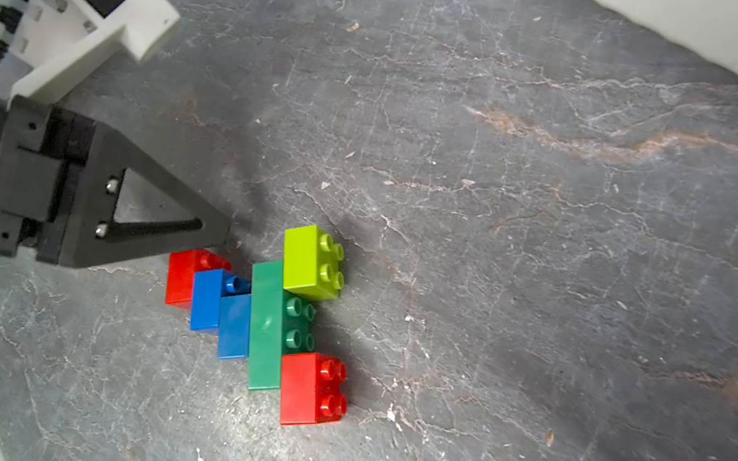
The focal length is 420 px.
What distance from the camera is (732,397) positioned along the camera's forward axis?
171 millimetres

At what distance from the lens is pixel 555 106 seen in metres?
0.242

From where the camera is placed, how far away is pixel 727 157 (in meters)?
0.205

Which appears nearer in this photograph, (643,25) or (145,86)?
(643,25)

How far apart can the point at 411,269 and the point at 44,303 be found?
0.288 m

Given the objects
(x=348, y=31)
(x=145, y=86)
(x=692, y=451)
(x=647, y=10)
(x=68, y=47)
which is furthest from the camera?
(x=145, y=86)

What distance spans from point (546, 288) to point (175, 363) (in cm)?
22.7

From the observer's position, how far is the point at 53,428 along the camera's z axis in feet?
0.909

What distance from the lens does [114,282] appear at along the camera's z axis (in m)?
0.303

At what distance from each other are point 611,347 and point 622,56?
15.0cm

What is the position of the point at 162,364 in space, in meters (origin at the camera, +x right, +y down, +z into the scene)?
(-0.135, 0.082, 0.266)

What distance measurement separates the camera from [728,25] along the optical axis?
20.9 cm

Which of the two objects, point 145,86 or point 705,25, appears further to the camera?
point 145,86

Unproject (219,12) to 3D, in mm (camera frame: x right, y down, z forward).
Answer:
(-123, -165, 365)

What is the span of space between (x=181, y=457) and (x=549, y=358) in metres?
0.216

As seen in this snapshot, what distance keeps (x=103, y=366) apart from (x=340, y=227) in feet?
0.619

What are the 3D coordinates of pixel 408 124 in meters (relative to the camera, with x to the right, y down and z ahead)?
(0.025, -0.060, 0.269)

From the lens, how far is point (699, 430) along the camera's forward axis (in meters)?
0.170

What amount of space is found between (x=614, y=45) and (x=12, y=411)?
455mm

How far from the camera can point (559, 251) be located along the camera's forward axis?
21.4cm

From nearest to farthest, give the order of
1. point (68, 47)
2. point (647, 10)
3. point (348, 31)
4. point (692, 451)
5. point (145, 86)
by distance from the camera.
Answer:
point (692, 451) < point (68, 47) < point (647, 10) < point (348, 31) < point (145, 86)

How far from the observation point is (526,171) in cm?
23.4
